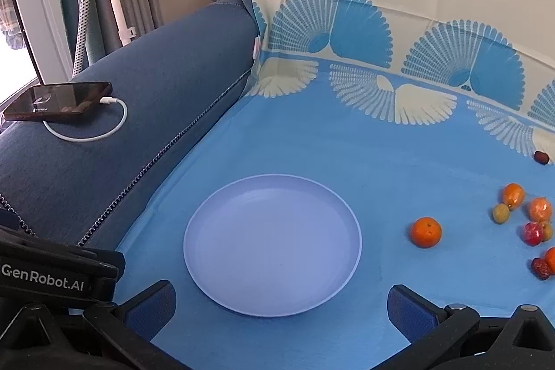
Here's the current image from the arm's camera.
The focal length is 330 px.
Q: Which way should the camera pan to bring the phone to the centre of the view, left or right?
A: Left.
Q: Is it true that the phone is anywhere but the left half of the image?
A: No.
